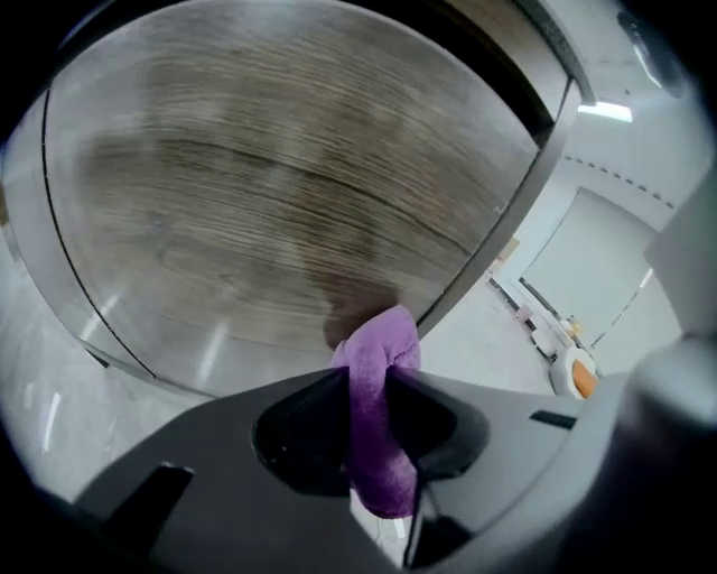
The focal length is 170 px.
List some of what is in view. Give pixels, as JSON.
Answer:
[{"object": "cloth", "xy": [379, 369]}]

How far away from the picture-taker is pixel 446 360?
0.849 m

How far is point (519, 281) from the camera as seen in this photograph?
2409mm

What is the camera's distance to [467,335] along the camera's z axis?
1117mm

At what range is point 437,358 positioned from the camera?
2.747 ft

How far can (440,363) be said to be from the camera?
2.676 ft
